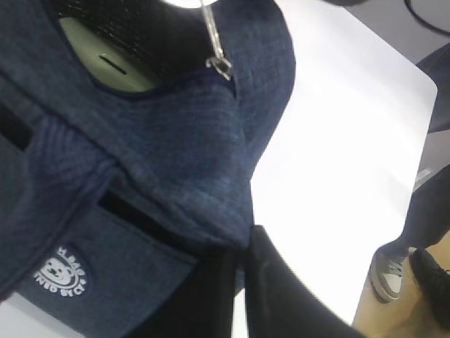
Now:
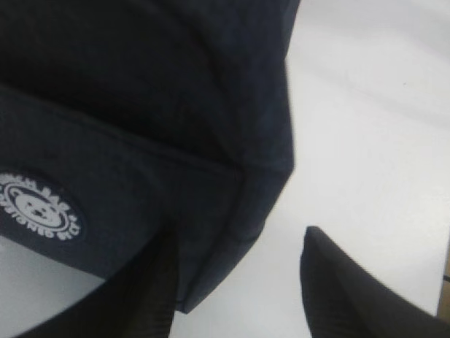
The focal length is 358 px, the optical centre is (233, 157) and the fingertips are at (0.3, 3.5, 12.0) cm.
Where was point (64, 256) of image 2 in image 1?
[54, 309]
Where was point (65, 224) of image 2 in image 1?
[72, 284]
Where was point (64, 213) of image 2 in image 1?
[77, 276]
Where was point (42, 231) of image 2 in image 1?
[48, 286]
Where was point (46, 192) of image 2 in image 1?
[71, 259]
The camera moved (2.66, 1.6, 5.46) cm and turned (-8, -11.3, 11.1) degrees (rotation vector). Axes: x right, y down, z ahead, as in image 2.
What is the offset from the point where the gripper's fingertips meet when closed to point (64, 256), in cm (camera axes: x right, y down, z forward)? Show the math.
In image 1: (54, 309)
Lens distortion: small
Without the rotation = (54, 309) rotated by (8, 11.3, -11.1) degrees = (165, 267)
Parallax in x = 165 − 64 = 101 px
Pixels from centre = 165 − 233 = -68 px
Depth = (focal length × move right − pixels from centre × move ahead) / parallax = (358 × 2.66 − (-68) × 5.46) / 101 = (952.28 − (-371.28)) / 101 = 1323.56 / 101 = 13.1 cm
Right of the camera = (x − centre x) × depth / focal length = (64 − 233) × 13.1 / 358 = -6.2 cm
Down from the camera = (y − centre y) × depth / focal length = (256 − 157) × 13.1 / 358 = 3.6 cm
Offset = (right, down, depth) − fingertips = (-6.2, 3.6, 13.1) − (0.3, 3.5, 12.0) = (-6.5, 0.1, 1.1) cm
Between the fingers? no
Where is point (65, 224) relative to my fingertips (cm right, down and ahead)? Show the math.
In image 1: (72, 284)
Lens distortion: small
Without the rotation = (72, 284) rotated by (8, 11.3, -11.1) degrees = (175, 244)
Parallax in x = 175 − 65 = 110 px
Pixels from centre = 175 − 233 = -58 px
Depth = (focal length × move right − pixels from centre × move ahead) / parallax = (358 × 2.66 − (-58) × 5.46) / 110 = (952.28 − (-316.68)) / 110 = 1268.96 / 110 = 11.5 cm
Right of the camera = (x − centre x) × depth / focal length = (65 − 233) × 11.5 / 358 = -5.4 cm
Down from the camera = (y − centre y) × depth / focal length = (224 − 157) × 11.5 / 358 = 2.2 cm
Offset = (right, down, depth) − fingertips = (-5.4, 2.2, 11.5) − (0.3, 3.5, 12.0) = (-5.7, -1.3, -0.5) cm
Between the fingers? no
